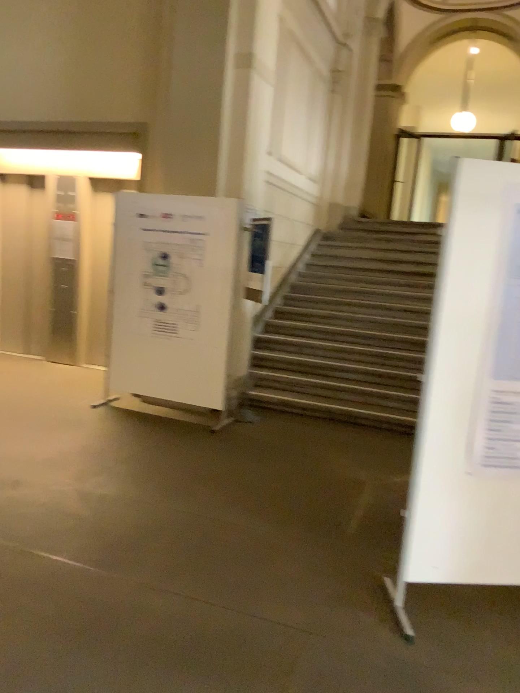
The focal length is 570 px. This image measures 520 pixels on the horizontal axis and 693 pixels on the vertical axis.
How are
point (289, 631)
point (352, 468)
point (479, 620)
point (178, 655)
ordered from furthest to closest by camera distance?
1. point (352, 468)
2. point (479, 620)
3. point (289, 631)
4. point (178, 655)

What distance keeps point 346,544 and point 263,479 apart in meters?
0.91

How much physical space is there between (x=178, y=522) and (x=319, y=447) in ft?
5.77

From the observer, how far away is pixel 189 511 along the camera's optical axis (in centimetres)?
329

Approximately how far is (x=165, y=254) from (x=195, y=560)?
2.90 metres

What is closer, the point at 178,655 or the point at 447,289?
the point at 178,655

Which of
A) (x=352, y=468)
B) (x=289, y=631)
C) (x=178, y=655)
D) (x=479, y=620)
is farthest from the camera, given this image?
(x=352, y=468)

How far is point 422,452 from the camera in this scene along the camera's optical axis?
2428 millimetres

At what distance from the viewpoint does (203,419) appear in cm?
495

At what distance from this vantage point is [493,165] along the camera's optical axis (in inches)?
89.6

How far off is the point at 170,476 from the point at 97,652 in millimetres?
1665

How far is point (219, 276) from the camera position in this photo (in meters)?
4.79

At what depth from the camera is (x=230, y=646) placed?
2.20 m

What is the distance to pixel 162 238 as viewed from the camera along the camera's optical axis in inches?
195

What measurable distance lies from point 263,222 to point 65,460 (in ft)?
8.21

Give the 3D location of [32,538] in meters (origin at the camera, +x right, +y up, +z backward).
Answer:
(-1.14, -0.97, -2.85)

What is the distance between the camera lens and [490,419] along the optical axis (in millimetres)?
2424

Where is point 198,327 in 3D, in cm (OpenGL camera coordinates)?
(-55, 15, -494)

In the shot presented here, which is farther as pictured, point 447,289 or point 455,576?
point 455,576

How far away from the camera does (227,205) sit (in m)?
4.72

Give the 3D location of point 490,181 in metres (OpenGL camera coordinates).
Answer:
(0.91, 0.65, -2.28)

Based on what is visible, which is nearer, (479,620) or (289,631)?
(289,631)

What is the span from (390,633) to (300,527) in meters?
0.93
